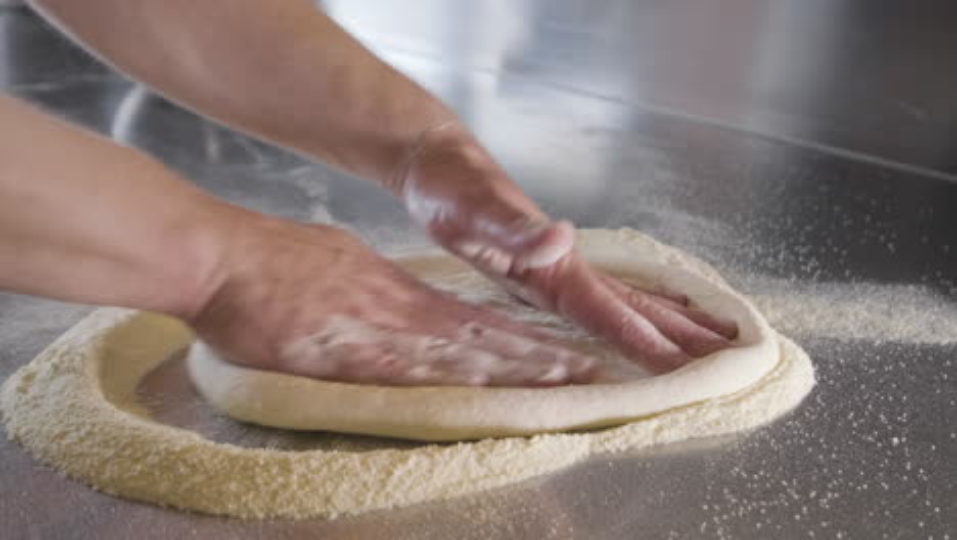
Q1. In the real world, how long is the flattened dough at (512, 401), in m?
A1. About 0.280 metres.

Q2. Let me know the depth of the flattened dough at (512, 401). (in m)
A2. About 0.820 metres.

